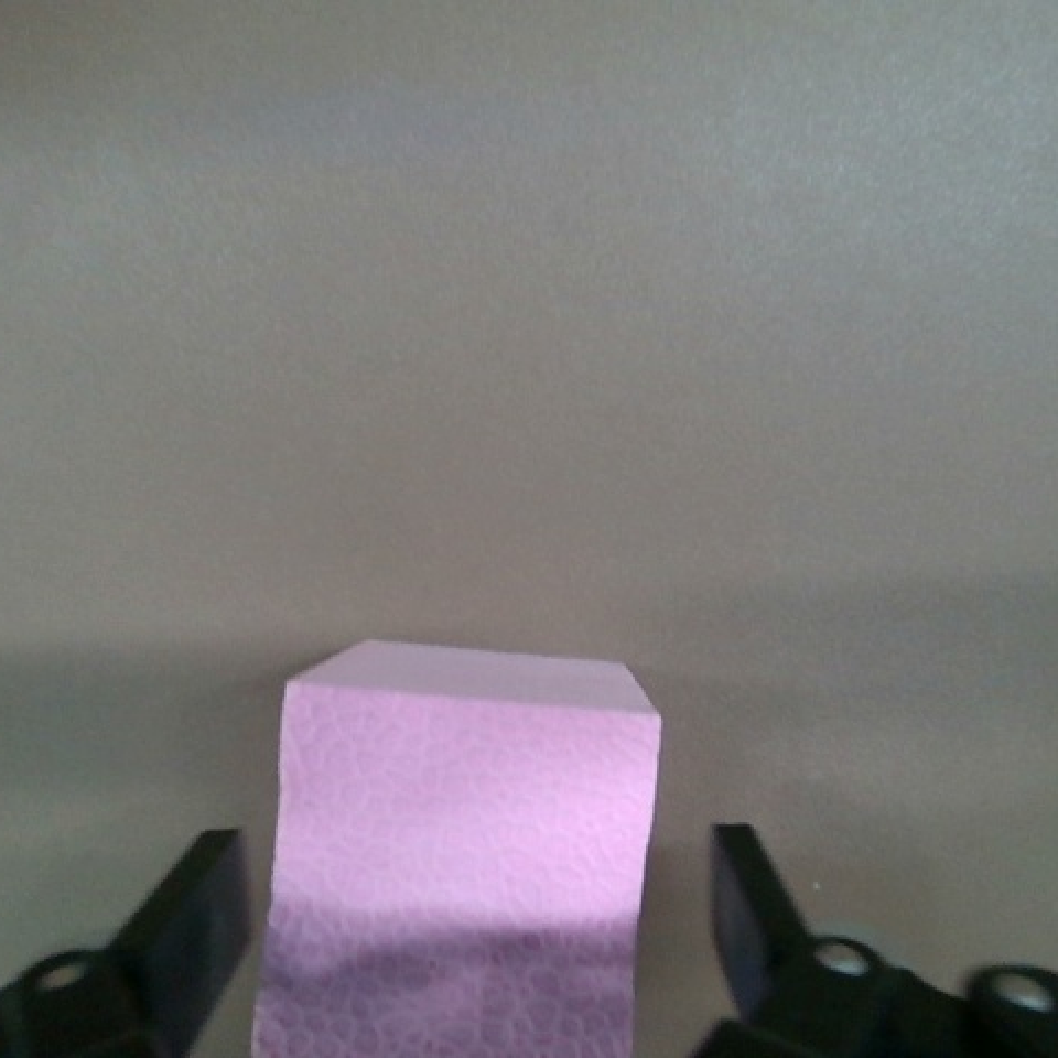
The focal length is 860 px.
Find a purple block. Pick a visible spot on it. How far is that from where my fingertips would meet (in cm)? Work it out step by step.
Where the fingertips would meet: pixel (482, 843), depth ≈ 16.4 cm
Purple block: pixel (468, 792), depth ≈ 13.6 cm
Forward = object depth − fingertip depth = 13.6 − 16.4 = -2.8 cm
Right of the fingertips ≈ 0.0 cm
Down from the fingertips ≈ -1.8 cm
Distance = √(forward² + right² + down²) = √((-2.8)² + 0.0² + (-1.8)²) = 3.3 cm
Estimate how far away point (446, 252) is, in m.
0.18
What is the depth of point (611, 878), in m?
0.14
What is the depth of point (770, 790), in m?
0.19
